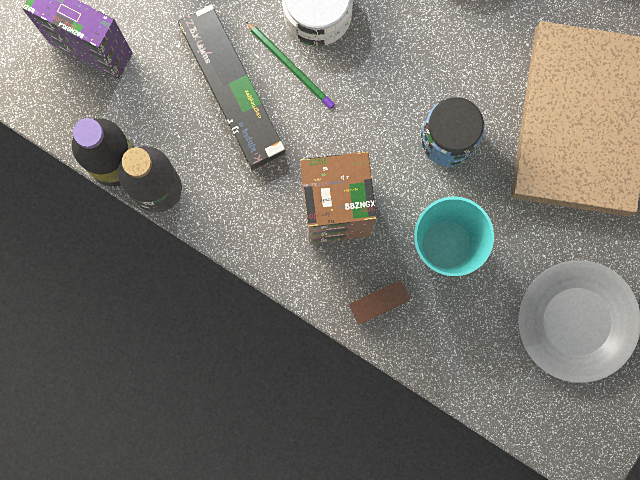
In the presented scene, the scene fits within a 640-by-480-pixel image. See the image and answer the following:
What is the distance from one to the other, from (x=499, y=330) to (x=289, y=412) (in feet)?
2.548

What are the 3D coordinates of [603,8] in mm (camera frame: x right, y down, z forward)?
(341, -278, 2006)

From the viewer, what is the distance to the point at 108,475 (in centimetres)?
267.3

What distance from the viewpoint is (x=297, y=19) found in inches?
75.14

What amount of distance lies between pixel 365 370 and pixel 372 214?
36.96 inches

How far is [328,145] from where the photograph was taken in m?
1.991

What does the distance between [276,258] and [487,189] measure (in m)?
0.264

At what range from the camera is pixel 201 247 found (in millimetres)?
1979

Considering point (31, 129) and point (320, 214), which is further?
point (31, 129)

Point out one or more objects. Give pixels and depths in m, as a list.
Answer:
- cup [454, 236]: 1.977 m
- bottle [100, 148]: 1.794 m

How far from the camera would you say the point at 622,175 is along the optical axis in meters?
1.942

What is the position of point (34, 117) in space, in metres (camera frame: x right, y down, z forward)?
(-0.341, -0.146, 1.992)

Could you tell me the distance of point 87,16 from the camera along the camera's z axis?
1.814 m

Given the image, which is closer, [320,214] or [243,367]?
[320,214]

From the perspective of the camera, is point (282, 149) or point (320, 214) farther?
point (282, 149)

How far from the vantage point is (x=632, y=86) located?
195.1 cm

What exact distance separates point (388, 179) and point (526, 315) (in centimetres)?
22.9

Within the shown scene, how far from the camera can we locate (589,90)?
1.950 m
